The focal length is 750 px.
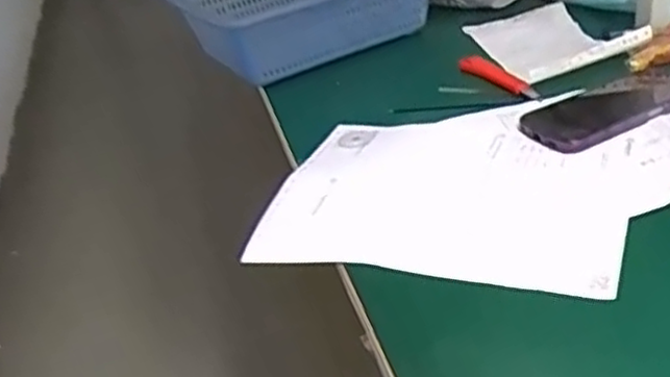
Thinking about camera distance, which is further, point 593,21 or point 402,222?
point 593,21

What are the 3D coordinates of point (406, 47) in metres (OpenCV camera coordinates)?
(0.095, -0.183, 0.971)

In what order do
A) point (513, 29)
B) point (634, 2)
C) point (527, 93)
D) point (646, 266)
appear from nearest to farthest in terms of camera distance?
1. point (646, 266)
2. point (527, 93)
3. point (634, 2)
4. point (513, 29)

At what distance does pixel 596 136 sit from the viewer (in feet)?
2.110

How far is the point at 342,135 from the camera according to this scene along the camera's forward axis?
0.758 m

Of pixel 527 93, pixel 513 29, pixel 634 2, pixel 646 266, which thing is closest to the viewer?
pixel 646 266

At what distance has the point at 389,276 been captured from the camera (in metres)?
0.541

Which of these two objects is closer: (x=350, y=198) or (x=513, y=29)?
(x=350, y=198)

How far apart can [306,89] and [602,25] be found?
0.373 meters

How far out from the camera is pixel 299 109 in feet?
3.176

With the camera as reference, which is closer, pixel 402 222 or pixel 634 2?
pixel 402 222

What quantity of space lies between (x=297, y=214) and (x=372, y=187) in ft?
0.229

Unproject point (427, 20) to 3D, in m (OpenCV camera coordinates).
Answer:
(0.126, -0.226, 1.003)

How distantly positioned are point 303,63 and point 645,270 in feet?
1.706

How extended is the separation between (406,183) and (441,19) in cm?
42.8

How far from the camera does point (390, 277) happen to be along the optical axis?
0.539 meters

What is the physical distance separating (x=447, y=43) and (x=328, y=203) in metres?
0.418

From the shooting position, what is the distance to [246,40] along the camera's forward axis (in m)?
0.859

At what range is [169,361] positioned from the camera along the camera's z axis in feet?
7.473

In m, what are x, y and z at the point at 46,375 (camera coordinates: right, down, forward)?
(-0.780, 0.512, 2.164)

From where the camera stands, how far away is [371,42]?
37.06 inches

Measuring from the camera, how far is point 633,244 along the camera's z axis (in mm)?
533

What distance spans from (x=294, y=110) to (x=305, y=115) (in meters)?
0.019
